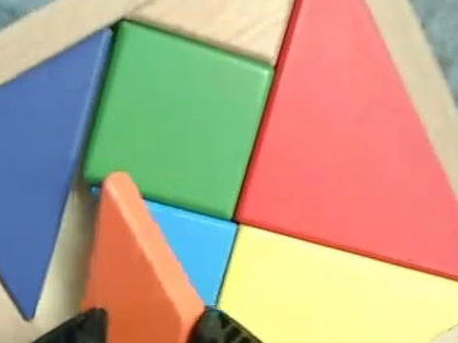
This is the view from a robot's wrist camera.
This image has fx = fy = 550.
Q1. Would a person carrying the yellow triangle located at (342,314) over to the green square have to move it toward the right or the left side of the photo?
[1] left
[2] right
A1. 1

Q2. Is the measured width of the green square below 2.3 inches?
[1] No
[2] Yes
A2. 2

Q3. The green square stays put; if you carried the red triangle located at (347,175) there, would you move it right or left across the image?
[1] left
[2] right
A3. 1

Q4. In the image, to move the red triangle located at (347,175) to the green square, is the direction down or up?
[1] up
[2] down
A4. 1

